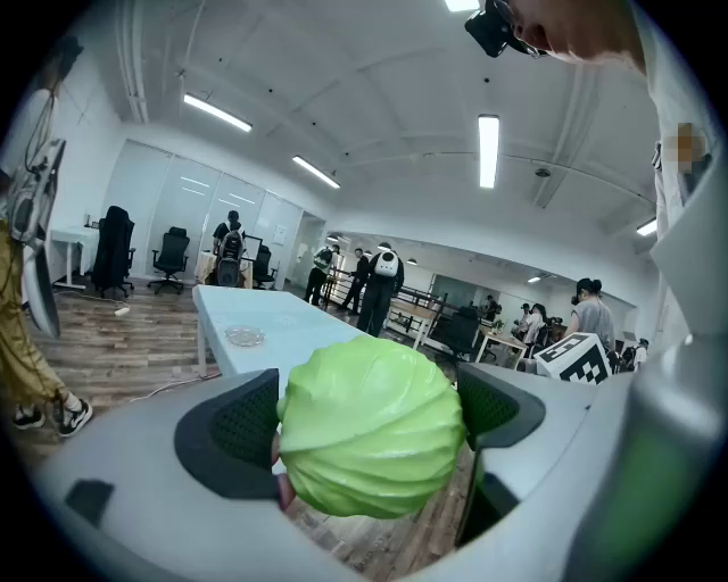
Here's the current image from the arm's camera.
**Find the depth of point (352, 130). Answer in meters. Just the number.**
2.52

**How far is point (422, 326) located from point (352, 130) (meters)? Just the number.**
3.70

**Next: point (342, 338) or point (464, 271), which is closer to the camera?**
point (342, 338)

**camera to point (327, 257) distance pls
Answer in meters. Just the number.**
3.65

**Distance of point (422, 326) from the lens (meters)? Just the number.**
2.46

